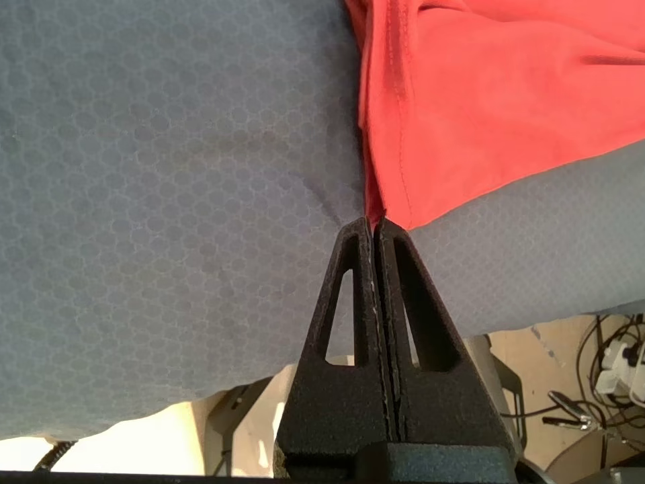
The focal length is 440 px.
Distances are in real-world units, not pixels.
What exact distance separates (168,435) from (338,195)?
641 millimetres

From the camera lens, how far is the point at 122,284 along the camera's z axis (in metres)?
0.183

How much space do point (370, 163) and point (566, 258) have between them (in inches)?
7.50

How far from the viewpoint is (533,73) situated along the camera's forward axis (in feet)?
0.735

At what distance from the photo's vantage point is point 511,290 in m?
0.290

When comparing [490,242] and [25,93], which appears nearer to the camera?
[25,93]

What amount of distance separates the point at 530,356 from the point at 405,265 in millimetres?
1102

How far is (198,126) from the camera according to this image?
18.3 centimetres

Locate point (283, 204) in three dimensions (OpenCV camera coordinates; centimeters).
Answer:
(-1.8, -1.7, 20.4)

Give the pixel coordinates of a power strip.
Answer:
(635,376)

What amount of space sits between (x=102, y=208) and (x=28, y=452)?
0.669 m

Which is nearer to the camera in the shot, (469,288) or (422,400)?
(422,400)

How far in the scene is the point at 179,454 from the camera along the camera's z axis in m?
0.708

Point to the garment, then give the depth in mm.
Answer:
[507,100], 220 mm

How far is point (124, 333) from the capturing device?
19.1cm

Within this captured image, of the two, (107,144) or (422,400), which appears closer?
(422,400)

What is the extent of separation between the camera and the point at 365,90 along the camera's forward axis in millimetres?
182

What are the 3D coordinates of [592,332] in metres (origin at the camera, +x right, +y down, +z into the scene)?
(0.722, 0.242, 1.146)

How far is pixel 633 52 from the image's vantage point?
25.8 centimetres
